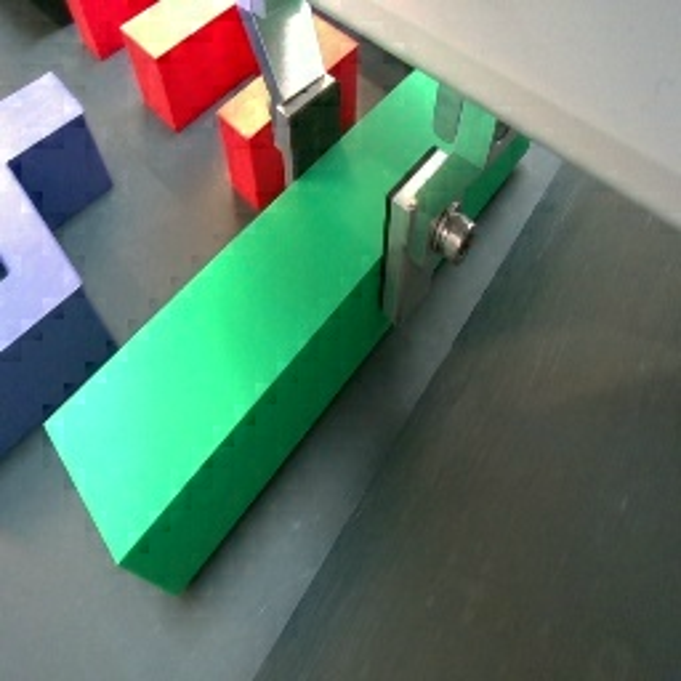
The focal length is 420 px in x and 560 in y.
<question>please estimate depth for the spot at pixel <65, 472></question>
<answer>approx. 14.0 cm</answer>
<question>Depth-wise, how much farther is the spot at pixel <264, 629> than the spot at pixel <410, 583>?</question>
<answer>approx. 2.7 cm</answer>
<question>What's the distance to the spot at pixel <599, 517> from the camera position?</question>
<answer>approx. 7.7 cm</answer>
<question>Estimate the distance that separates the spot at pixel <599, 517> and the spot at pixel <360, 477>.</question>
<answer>approx. 7.4 cm</answer>
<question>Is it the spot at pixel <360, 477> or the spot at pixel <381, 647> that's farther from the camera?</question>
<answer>the spot at pixel <360, 477></answer>
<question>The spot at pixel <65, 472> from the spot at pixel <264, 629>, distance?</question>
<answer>approx. 8.0 cm</answer>
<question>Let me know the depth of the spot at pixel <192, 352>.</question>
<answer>approx. 12.2 cm</answer>
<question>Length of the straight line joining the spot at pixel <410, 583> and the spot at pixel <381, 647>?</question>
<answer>approx. 1.2 cm</answer>
